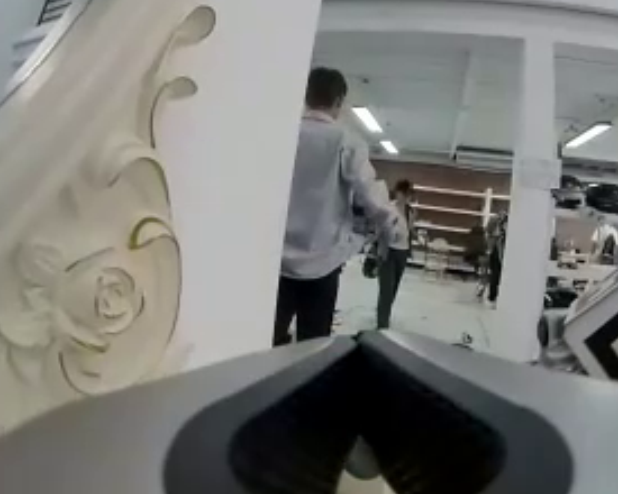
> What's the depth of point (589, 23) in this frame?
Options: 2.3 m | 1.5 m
1.5 m
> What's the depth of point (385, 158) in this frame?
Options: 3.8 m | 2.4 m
3.8 m
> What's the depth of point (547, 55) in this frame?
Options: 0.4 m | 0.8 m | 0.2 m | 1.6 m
1.6 m
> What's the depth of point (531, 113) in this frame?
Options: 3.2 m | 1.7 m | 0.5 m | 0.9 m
1.7 m
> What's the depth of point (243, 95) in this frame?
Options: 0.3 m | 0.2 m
0.3 m
